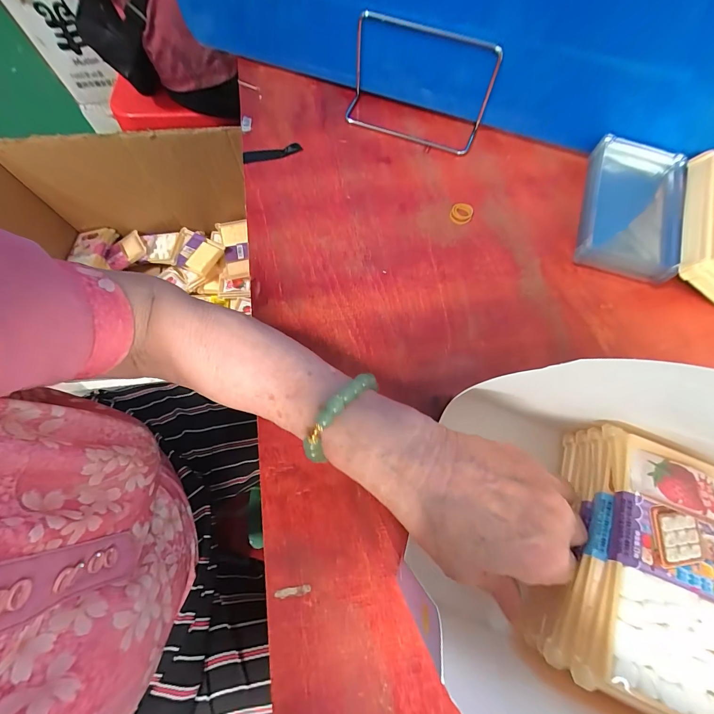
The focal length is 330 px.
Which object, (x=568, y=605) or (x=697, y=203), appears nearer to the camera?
(x=568, y=605)

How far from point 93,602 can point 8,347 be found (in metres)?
0.171

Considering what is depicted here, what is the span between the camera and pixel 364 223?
1.129 ft

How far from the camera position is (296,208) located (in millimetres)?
347

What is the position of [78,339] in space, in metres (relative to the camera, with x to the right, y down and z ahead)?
(-0.151, -0.009, 0.180)

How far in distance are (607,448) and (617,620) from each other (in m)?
0.092

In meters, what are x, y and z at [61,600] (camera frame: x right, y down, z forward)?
(-0.179, 0.148, 0.201)

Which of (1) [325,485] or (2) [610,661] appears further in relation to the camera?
(1) [325,485]

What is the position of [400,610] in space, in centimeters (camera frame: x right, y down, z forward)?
(3.0, 17.5, 22.9)

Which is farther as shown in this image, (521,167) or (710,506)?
(521,167)

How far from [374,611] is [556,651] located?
0.108 meters

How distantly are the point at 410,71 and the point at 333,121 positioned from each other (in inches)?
4.08

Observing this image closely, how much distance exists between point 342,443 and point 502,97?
1.330 ft

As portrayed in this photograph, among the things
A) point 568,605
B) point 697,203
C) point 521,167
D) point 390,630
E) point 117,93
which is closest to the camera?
point 568,605

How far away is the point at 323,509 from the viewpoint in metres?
0.250

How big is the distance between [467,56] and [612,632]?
46.6cm

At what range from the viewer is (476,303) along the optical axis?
31.0cm

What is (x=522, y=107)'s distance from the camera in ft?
1.190

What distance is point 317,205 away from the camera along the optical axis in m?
0.347

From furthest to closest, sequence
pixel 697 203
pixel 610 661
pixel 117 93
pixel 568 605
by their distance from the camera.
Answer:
pixel 117 93 → pixel 697 203 → pixel 568 605 → pixel 610 661

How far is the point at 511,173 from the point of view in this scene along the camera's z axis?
0.369m

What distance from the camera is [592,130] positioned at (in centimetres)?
36.0

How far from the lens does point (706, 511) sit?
187 mm
